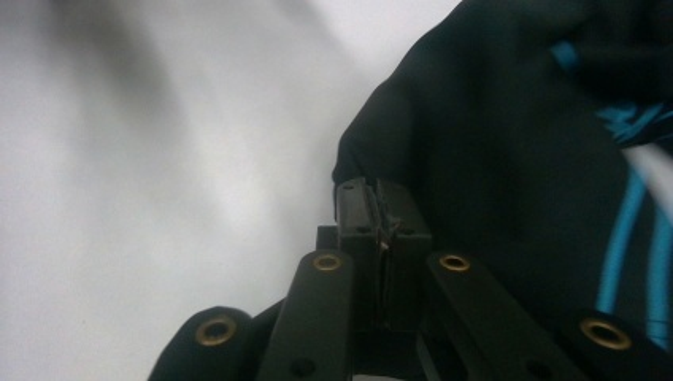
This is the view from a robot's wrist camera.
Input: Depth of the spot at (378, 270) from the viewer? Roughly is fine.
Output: In this image, the depth of the spot at (378, 270) is roughly 79 mm.
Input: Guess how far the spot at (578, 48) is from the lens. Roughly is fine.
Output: Judging by eye, the spot at (578, 48) is 131 mm from the camera.
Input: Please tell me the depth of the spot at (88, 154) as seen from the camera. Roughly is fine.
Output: The estimated depth of the spot at (88, 154) from the camera is 132 mm.
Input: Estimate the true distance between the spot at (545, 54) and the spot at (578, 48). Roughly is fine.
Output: Measured in 3D, the distance from the spot at (545, 54) to the spot at (578, 48) is 13 mm.
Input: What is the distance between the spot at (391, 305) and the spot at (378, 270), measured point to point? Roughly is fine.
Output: Between the spot at (391, 305) and the spot at (378, 270), the distance is 8 mm.
